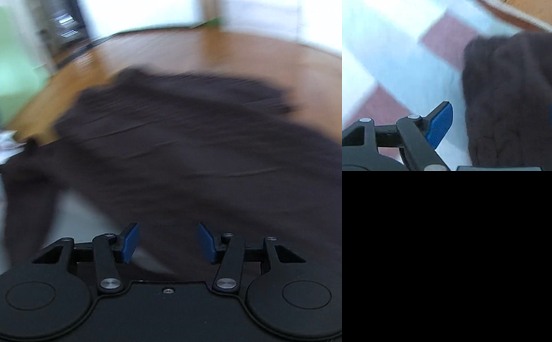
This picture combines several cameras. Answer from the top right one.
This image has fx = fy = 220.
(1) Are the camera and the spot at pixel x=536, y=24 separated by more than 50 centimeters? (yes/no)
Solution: No
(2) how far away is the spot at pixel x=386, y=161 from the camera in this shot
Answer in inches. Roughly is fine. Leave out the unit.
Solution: 3
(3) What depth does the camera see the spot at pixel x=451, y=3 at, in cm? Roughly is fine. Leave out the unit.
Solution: 26
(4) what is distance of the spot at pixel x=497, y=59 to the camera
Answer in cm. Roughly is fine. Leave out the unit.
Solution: 20
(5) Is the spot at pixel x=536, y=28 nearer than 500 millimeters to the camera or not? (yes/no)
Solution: Yes
